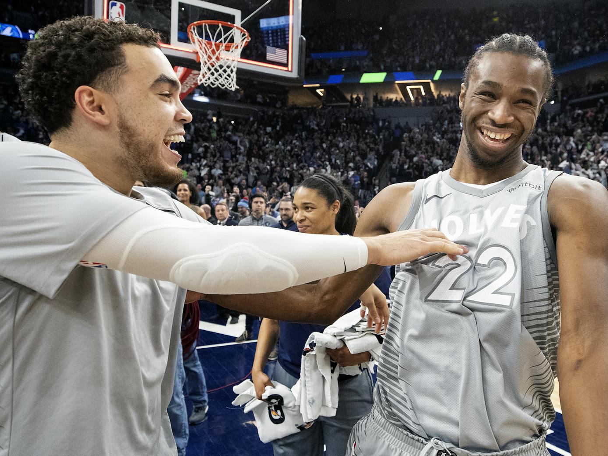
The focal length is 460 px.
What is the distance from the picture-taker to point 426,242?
134 cm

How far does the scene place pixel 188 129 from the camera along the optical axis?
62.9ft

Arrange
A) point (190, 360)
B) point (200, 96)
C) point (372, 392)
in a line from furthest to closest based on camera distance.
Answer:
point (200, 96) → point (190, 360) → point (372, 392)

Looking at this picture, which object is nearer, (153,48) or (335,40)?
(153,48)

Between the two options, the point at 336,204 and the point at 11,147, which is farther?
the point at 336,204

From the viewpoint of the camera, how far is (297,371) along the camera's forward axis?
255 centimetres

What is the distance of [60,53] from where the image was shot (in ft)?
4.51

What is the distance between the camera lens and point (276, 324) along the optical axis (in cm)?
279

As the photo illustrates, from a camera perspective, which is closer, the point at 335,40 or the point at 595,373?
the point at 595,373

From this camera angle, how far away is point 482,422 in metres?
1.27

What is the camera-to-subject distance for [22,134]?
52.7 feet

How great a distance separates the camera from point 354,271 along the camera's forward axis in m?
1.71

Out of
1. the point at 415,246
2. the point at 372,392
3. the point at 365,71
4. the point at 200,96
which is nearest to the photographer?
the point at 415,246

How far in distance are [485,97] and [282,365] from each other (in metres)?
1.84

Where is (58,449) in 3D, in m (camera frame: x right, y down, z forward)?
(-0.61, 0.55, 1.15)

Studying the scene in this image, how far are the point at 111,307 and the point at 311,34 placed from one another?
25.7 m

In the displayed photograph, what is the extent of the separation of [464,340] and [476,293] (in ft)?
0.45

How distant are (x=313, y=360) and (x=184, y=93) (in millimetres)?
7100

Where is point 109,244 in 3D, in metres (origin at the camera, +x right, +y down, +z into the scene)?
(-0.45, 0.04, 1.07)

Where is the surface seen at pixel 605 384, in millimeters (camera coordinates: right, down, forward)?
(731, 381, 1114)

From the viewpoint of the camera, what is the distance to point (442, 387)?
4.40ft

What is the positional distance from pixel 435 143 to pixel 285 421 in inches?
743

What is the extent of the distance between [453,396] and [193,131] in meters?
18.8
